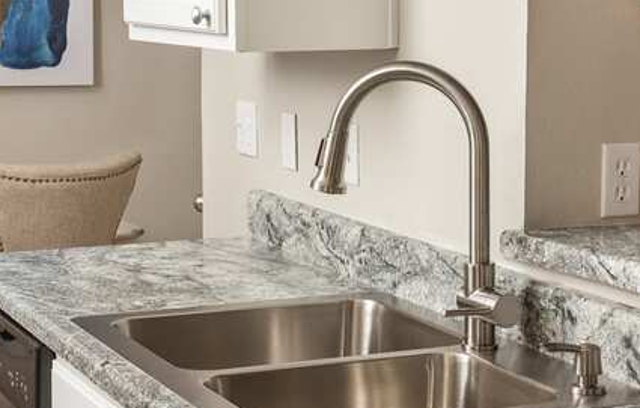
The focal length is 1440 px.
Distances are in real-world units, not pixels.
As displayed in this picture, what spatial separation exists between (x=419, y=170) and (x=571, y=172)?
14.7 inches

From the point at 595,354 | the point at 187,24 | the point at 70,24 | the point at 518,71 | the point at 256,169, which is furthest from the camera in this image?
the point at 70,24

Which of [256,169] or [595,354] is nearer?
[595,354]

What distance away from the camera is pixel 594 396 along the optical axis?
1.77 metres

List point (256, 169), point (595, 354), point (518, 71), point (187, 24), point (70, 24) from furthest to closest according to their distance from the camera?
point (70, 24) → point (256, 169) → point (187, 24) → point (518, 71) → point (595, 354)

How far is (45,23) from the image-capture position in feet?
15.2

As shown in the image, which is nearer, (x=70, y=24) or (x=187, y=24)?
(x=187, y=24)

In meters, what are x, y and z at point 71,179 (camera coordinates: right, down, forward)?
(-0.68, -0.07, 3.95)

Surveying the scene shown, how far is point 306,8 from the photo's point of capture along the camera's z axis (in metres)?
2.39

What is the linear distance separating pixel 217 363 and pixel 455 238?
17.2 inches

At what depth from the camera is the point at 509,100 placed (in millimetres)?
2131

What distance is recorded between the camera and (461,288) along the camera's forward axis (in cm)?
210

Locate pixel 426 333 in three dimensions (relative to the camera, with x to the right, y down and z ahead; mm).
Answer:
(165, 199, 2223)

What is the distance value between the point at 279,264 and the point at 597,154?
32.0 inches

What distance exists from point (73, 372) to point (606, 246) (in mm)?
797

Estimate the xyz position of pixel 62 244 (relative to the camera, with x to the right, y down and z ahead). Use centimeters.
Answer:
(-71, 11, 400)

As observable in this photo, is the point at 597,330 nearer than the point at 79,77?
Yes

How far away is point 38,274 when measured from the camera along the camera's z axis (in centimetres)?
259

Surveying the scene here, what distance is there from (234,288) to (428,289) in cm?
36

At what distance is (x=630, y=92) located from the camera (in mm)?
2137

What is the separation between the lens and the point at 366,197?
2.63 m

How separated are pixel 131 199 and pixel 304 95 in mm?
2178

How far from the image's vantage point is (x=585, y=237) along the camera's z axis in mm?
2038
